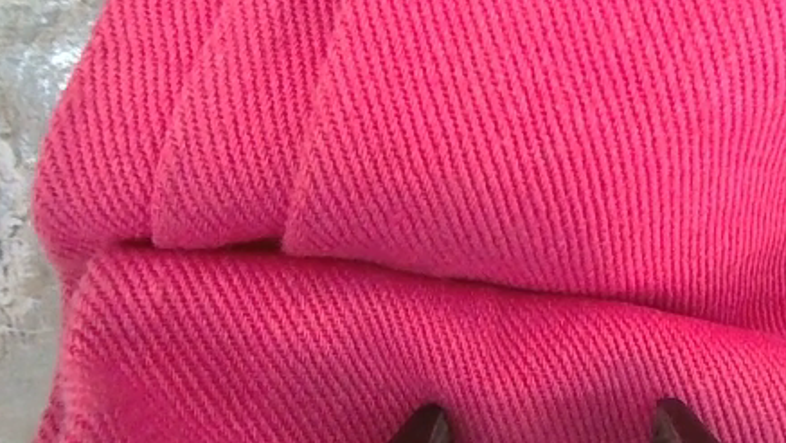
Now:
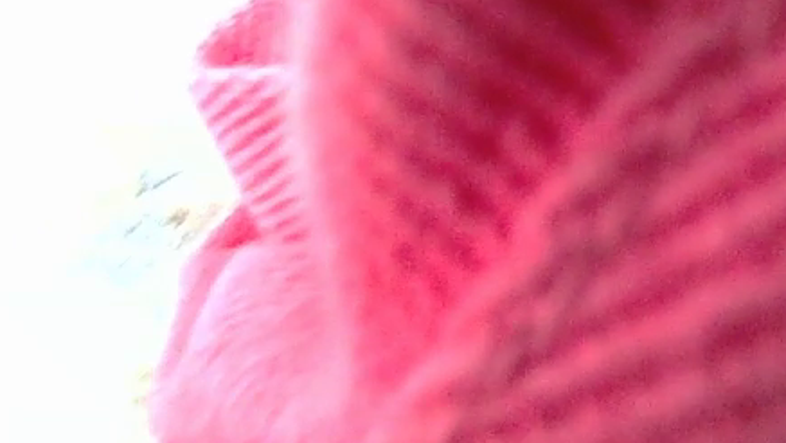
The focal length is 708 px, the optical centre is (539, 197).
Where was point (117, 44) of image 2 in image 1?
out of view
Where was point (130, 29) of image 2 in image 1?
out of view
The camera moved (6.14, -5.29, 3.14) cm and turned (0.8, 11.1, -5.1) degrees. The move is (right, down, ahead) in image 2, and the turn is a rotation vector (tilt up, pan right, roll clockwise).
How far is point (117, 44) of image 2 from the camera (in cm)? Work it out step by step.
Same point in image 1: out of view, so can't triangulate
Depth by eye ≈ 7.7 cm
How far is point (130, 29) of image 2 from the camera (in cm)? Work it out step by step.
Same point in image 1: out of view, so can't triangulate
Depth by eye ≈ 7.7 cm
